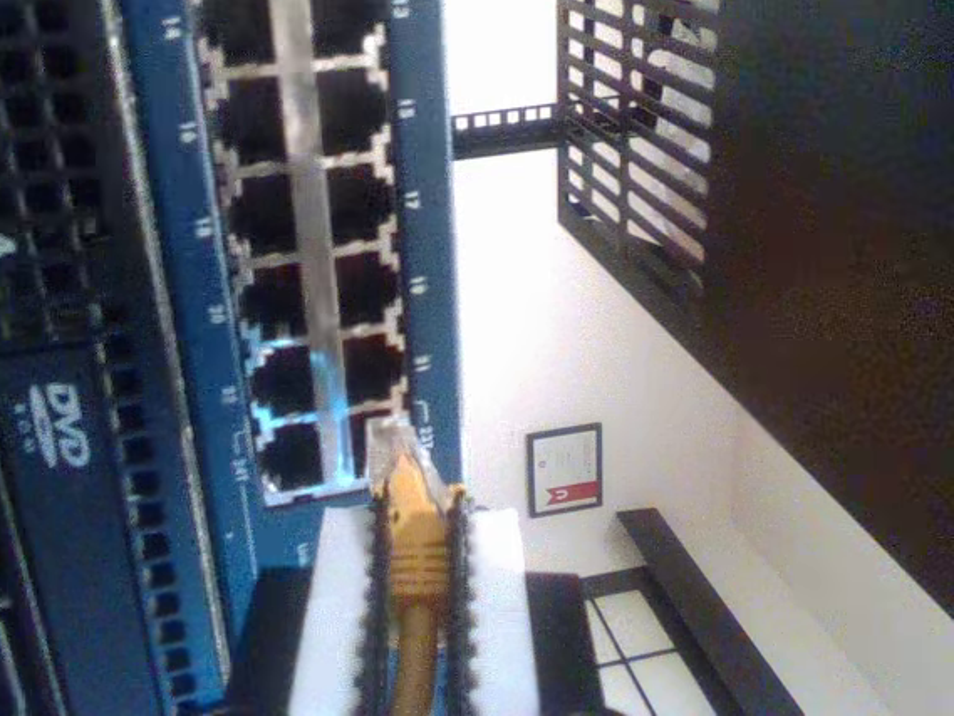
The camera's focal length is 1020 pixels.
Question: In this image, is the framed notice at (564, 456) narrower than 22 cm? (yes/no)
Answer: No.

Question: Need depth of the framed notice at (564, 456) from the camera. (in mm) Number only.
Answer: 3915

